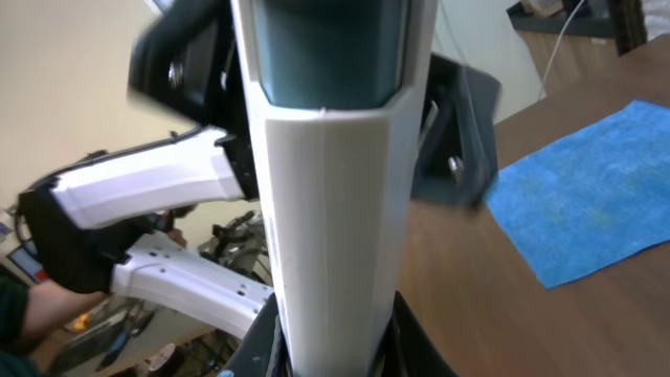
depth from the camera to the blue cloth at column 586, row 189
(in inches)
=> 20.0in
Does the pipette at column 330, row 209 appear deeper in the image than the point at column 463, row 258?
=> No
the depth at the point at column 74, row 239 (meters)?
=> 0.321m
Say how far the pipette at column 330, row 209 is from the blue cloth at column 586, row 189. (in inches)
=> 23.3in
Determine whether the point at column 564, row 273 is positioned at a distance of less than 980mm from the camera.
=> Yes
